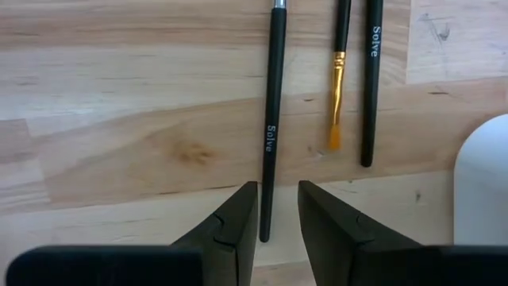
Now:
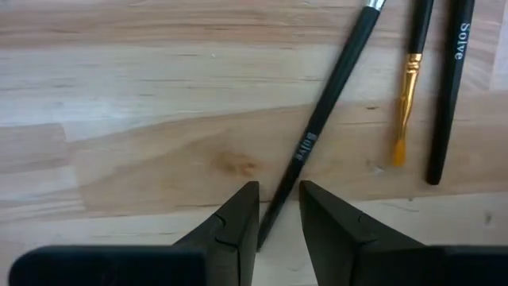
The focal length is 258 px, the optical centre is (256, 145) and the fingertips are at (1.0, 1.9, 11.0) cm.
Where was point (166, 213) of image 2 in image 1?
[129, 201]
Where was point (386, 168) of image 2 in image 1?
[326, 153]
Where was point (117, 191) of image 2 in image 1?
[81, 183]
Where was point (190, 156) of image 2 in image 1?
[148, 147]
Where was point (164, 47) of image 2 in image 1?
[122, 48]
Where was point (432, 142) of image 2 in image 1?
[363, 130]
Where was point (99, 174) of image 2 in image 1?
[64, 166]
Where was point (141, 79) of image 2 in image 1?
[101, 78]
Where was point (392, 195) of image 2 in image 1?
[334, 177]
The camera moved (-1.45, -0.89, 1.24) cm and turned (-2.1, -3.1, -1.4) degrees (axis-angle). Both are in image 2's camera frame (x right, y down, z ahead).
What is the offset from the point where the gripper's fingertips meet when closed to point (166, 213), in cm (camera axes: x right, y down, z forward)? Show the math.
Match in image 1: (129, 201)
Lens distortion: small
With the camera's turn undone = (129, 201) rotated by (2.1, 3.1, 1.4) degrees = (146, 187)
Parallax in y = 187 − 213 = -26 px
Pixels from centre = 187 − 145 = 42 px
Depth = (focal length × move down − pixels from centre × move ahead) ÷ parallax = (258 × (-0.89) − 42 × 1.24) ÷ (-26) = (-229.62 − 52.08) ÷ (-26) = -281.7 ÷ (-26) = 10.8 cm
Right of the camera = (x − centre x) × depth ÷ focal length = (166 − 256) × 10.8 ÷ 258 = -3.8 cm
Down from the camera = (y − centre y) × depth ÷ focal length = (213 − 145) × 10.8 ÷ 258 = 2.8 cm
From the fingertips = (right, down, depth) − fingertips = (-3.8, 2.8, 10.8) − (1.0, 1.9, 11.0) = (-4.8, 0.9, -0.2) cm
Is that point where the fingertips would close? maybe
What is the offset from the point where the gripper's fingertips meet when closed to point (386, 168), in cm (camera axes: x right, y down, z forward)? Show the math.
Match in image 1: (326, 153)
Lens distortion: small
With the camera's turn undone = (326, 153) rotated by (2.1, 3.1, 1.4) degrees = (341, 146)
Parallax in x = 341 − 386 = -45 px
Pixels from centre = 341 − 256 = 85 px
Depth = (focal length × move right − pixels from centre × move ahead) ÷ parallax = (258 × (-1.45) − 85 × 1.24) ÷ (-45) = (-374.1 − 105.4) ÷ (-45) = -479.5 ÷ (-45) = 10.7 cm
Right of the camera = (x − centre x) × depth ÷ focal length = (386 − 256) × 10.7 ÷ 258 = 5.4 cm
Down from the camera = (y − centre y) × depth ÷ focal length = (168 − 145) × 10.7 ÷ 258 = 1.0 cm
From the fingertips = (right, down, depth) − fingertips = (5.4, 1.0, 10.7) − (1.0, 1.9, 11.0) = (4.4, -0.9, -0.3) cm
Is that point where the fingertips would close? maybe
